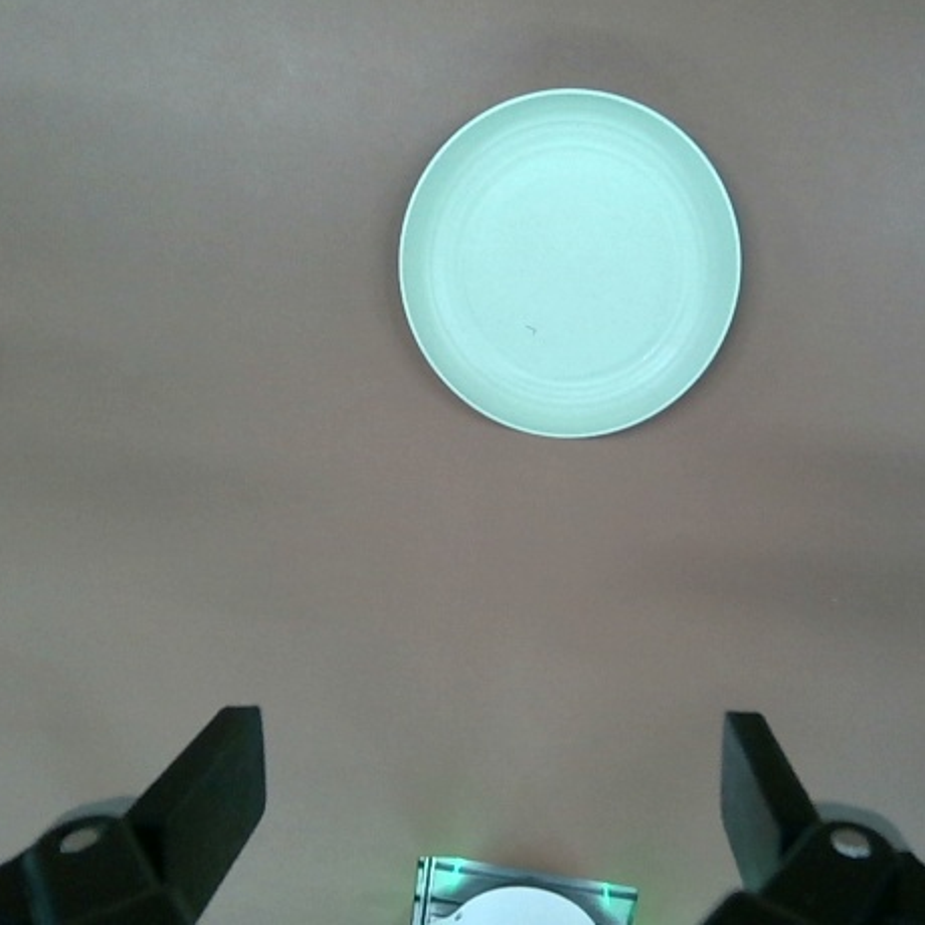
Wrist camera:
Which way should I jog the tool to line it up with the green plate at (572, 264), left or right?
right
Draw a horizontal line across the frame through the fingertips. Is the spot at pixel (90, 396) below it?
nope
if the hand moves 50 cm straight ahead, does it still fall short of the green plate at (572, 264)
nope
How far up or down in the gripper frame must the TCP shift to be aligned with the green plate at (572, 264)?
up: 14.0 cm
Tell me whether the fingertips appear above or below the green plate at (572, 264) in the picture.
below
